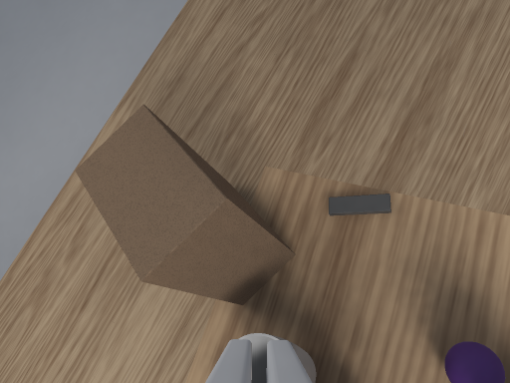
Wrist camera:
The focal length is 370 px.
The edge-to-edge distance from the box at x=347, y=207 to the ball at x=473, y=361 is 13.3 cm.
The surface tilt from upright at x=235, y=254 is 0°.
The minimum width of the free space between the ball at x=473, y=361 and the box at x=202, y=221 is 16.6 cm.
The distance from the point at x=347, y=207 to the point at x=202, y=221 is 20.2 cm.
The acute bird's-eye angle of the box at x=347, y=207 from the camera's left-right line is 4°.
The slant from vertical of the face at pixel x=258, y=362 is 7°.
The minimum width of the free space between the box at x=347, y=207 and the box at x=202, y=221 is 5.8 cm.
